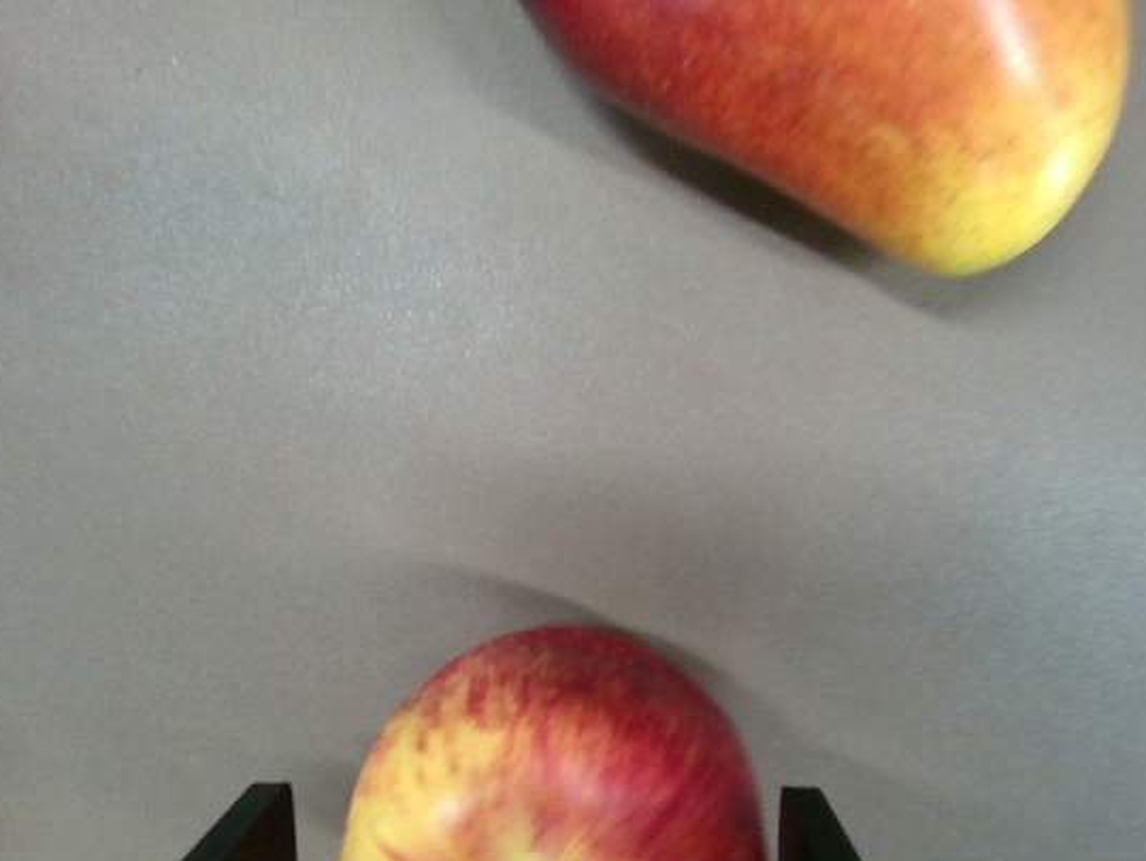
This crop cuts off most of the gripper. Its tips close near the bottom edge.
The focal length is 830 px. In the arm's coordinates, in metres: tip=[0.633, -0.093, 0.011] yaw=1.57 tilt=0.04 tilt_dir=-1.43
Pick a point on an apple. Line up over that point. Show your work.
Apple: at (554, 851)
Going straight down, the gripper lands at: (536, 832)
Offset right in the picture ≈ 0.009 m
Offset up in the picture ≈ 0.021 m (as if seen from straight overhead; perspective puts the point's pixel below the landing spot)
Picture right, in the arm's axes = (cos(yaw), sin(yaw)) = (cos(1.57), sin(1.57)) = (0.001, 1.000)
Picture up, in the arm's axes = (-sin(yaw), cos(yaw)) = (-1.000, 0.001)
Move = offset right · picture right + offset up · picture up = 0.009 · (0.001, 1.000) + 0.021 · (-1.000, 0.001) = (-0.021, 0.009) m
Goal = tip + move = (0.633, -0.093) + (-0.021, 0.009) = (0.612, -0.084) m
Distance to move = √((-0.021)² + 0.009²) = 0.023 m
Already lined up (within 0.02 m)? 0.023 ≥ 0.02, so no
